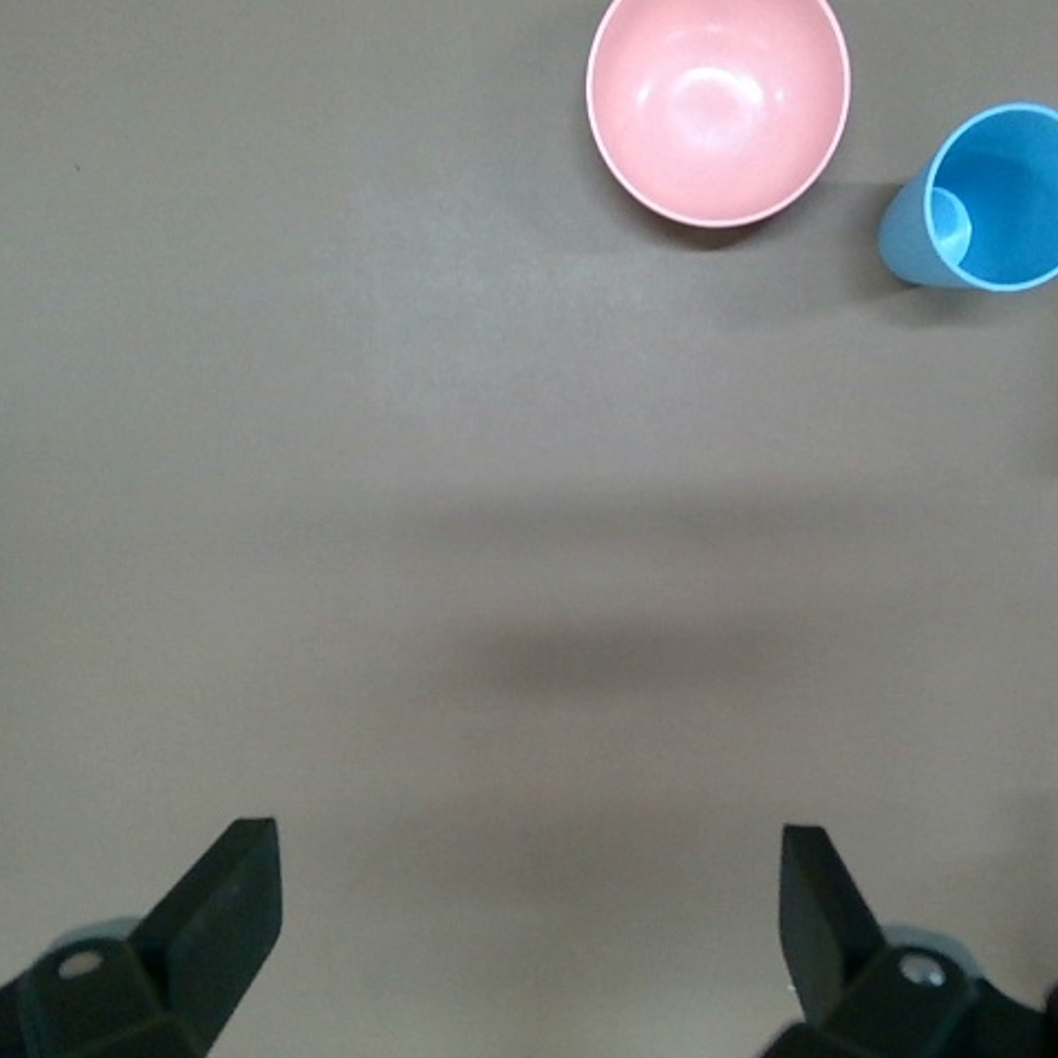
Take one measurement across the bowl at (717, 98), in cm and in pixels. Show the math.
Actual size ≈ 13.2 cm
Opposite edges: (589, 113), (845, 113)
Size in pixels = 845 - 589 = 256 px
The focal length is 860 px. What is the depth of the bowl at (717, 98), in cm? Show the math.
Depth = focal length · actual size / size in pixels = 860 · 13.2 / 256 = 44.3 cm
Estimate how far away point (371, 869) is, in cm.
56.7
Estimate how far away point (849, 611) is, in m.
0.537
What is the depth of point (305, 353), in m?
0.506
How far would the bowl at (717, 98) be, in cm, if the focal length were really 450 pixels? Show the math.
Depth = focal length · actual size / size in pixels = 450 · 13.2 / 256 = 23.2 cm
